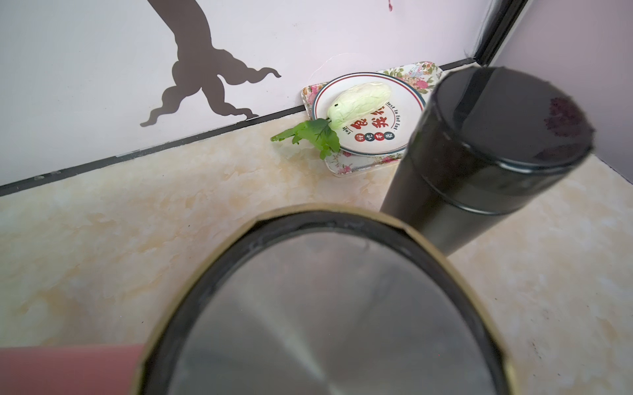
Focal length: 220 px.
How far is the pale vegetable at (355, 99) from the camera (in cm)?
35.2
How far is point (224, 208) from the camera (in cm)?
32.2
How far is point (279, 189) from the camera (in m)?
0.34
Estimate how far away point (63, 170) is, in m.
0.37
